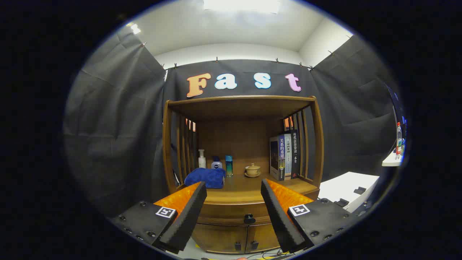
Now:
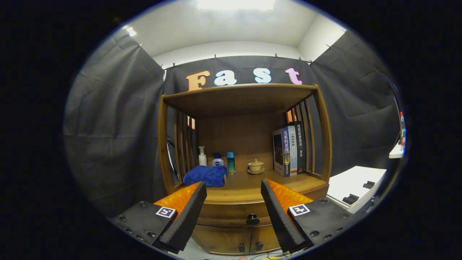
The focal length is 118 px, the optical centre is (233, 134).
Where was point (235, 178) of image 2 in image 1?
[233, 181]
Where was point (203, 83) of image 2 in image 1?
[203, 85]
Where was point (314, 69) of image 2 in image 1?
[314, 75]
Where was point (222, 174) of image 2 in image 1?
[221, 177]
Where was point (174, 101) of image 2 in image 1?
[178, 106]
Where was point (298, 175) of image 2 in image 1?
[292, 179]
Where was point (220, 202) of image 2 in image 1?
[219, 202]
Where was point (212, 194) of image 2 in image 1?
[211, 195]
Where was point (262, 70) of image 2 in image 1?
[262, 75]
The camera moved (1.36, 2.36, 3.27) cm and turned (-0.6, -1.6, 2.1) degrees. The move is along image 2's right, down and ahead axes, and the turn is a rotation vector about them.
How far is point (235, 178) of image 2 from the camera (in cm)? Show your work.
In image 1: (233, 181)
Lens distortion: too large to triangulate
Estimated depth ≈ 53.4 cm
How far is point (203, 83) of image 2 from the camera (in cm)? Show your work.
In image 1: (203, 85)
Lens distortion: too large to triangulate
Estimated depth ≈ 116.5 cm
